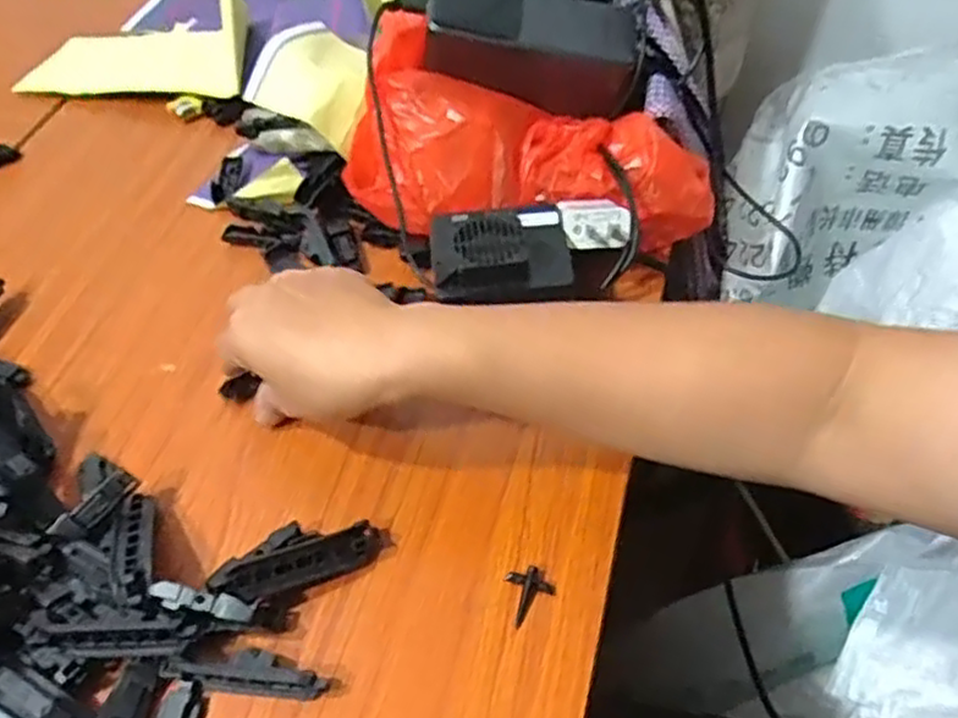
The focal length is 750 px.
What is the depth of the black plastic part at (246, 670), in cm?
32.7
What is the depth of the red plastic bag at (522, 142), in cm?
47.5
